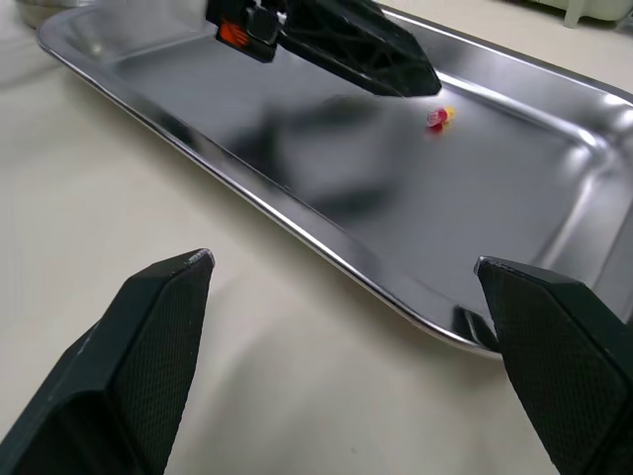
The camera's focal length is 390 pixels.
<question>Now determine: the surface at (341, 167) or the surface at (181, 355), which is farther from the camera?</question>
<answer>The surface at (341, 167) sits farther back.</answer>
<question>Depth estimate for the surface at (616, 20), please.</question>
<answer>344 mm from the camera.</answer>
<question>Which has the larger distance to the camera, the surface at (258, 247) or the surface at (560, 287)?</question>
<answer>The surface at (258, 247) is the farther one.</answer>
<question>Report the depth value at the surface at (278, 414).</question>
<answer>The depth is 107 mm.</answer>
